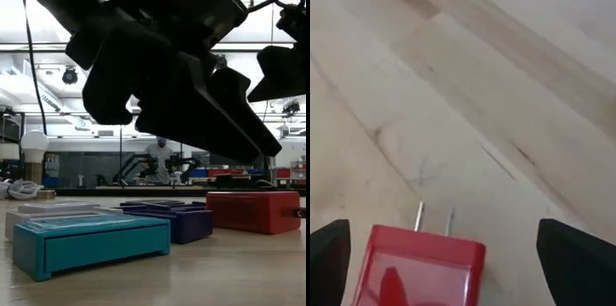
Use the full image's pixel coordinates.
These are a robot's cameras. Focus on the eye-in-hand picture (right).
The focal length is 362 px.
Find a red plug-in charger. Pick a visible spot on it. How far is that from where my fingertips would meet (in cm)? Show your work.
Where the fingertips would meet: pixel (447, 232), depth ≈ 11.0 cm
Red plug-in charger: pixel (410, 298), depth ≈ 12.7 cm
Forward = object depth - fingertip depth = 12.7 - 11.0 = 1.7 cm
Right of the fingertips ≈ -1.1 cm
Down from the fingertips ≈ 2.7 cm
Straight-line distance = √(forward² + right² + down²) = √(1.7² + (-1.1)² + 2.7²) = 3.4 cm
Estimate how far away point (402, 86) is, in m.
0.208
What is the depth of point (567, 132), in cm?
17.7
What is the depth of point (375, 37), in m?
0.230
